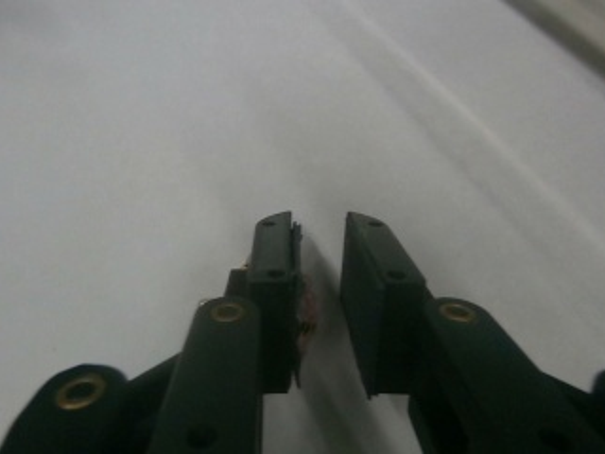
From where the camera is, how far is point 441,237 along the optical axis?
0.122 meters

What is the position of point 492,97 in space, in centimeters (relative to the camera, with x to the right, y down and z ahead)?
(6.5, -4.5, 14.6)

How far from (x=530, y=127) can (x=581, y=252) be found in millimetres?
45

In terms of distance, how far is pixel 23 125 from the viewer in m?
0.132

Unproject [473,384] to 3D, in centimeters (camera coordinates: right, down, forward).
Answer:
(2.3, 2.1, 5.6)

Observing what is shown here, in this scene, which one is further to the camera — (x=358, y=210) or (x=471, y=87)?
(x=471, y=87)

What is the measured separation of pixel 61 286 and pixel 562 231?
145 mm

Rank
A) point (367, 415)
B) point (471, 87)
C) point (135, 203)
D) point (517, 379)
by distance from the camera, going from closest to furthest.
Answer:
point (517, 379) < point (367, 415) < point (135, 203) < point (471, 87)

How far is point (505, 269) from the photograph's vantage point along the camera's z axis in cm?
11.9

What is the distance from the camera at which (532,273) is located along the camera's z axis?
119 millimetres

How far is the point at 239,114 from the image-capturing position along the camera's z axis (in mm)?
138

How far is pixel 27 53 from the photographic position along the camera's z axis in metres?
0.145

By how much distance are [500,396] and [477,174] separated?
0.091 meters

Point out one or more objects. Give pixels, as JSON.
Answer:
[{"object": "ring", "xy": [307, 313]}]

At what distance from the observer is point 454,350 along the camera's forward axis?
2.45 inches

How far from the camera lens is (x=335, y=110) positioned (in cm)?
14.0

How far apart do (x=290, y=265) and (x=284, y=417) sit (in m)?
0.045

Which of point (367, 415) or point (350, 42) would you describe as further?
point (350, 42)
